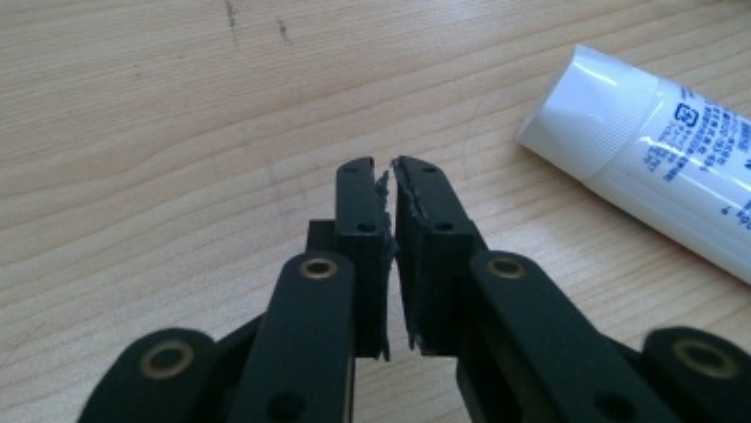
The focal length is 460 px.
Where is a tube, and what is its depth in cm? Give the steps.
Location: (672, 156)
Endpoints: (648, 221), (716, 105)
Size in the image = √((716 - 648)² + (221 - 105)²) = 134 px
Actual size ≈ 3.7 cm
Distance = focal length × actual size / size in the image = 460 × 3.7 / 134 = 12.7 cm
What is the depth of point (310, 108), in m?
0.178
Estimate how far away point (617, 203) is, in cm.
14.3
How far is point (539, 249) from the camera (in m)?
0.148
